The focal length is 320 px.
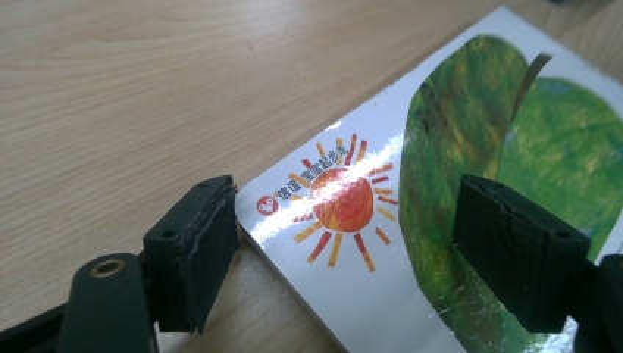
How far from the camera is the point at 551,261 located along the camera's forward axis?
64mm

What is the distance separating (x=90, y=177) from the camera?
0.114 meters

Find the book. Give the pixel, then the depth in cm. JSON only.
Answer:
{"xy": [412, 221], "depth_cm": 9.9}

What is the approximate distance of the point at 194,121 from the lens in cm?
13.1

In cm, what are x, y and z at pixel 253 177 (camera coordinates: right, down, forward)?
(-2.3, 0.0, 12.4)

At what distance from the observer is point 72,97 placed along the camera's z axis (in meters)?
0.128

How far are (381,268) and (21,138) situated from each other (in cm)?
13.6

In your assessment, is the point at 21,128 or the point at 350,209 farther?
the point at 21,128

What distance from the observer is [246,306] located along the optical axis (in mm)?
103

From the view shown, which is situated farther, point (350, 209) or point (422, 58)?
point (422, 58)

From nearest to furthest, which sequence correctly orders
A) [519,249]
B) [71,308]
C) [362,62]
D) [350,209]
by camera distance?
[71,308] < [519,249] < [350,209] < [362,62]

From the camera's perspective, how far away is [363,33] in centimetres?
17.1

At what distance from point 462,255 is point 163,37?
0.511 ft

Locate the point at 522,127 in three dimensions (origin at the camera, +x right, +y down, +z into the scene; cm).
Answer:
(9.0, -2.1, 13.5)

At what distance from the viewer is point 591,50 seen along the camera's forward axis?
0.639 feet

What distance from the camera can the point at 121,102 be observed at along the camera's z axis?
13.1 centimetres

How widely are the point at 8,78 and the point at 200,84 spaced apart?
0.074 meters

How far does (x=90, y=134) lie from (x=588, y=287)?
156 millimetres
